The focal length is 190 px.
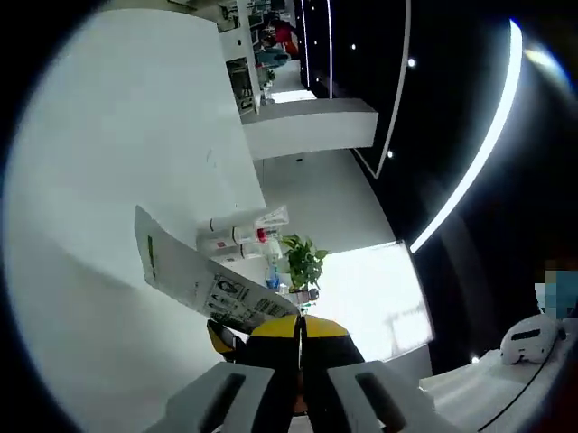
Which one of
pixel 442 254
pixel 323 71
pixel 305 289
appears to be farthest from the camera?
pixel 323 71

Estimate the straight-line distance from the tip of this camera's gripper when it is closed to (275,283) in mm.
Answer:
888

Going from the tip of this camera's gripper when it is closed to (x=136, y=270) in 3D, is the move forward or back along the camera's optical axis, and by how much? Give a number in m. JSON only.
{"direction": "forward", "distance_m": 0.039}

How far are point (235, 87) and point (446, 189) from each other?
344.9 cm

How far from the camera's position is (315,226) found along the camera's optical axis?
298.3cm

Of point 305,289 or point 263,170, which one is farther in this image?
point 263,170

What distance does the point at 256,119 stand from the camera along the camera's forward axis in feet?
7.740

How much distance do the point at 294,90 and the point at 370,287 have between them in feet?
20.147

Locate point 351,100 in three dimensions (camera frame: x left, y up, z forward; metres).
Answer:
(-0.906, 2.147, 2.582)

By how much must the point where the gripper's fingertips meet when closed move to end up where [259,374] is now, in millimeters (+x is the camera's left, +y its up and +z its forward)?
(11, -3, -71)

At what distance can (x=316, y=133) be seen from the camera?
103.33 inches

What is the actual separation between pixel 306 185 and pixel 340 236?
113.0 cm

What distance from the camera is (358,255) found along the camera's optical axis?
2747 millimetres

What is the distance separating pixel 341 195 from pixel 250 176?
247.4cm

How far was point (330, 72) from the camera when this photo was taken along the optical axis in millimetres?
3671

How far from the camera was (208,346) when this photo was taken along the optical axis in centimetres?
27.2

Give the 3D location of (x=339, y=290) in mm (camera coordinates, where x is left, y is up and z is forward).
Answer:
(-575, -865, 2514)

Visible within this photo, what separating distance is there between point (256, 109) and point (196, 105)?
200.9 centimetres

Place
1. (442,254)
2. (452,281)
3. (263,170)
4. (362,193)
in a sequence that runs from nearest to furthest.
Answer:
(452,281), (442,254), (362,193), (263,170)

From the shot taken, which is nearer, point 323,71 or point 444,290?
point 444,290

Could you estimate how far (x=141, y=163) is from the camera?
18.6cm

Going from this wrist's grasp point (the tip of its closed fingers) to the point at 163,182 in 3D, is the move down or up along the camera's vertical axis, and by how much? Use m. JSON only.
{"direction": "up", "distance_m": 0.124}

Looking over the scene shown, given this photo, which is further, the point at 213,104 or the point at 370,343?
the point at 370,343

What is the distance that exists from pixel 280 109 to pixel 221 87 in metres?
2.261

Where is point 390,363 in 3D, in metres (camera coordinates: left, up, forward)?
(-1.295, -1.875, 1.938)

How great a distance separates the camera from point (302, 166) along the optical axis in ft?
11.740

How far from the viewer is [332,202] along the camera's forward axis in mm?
3177
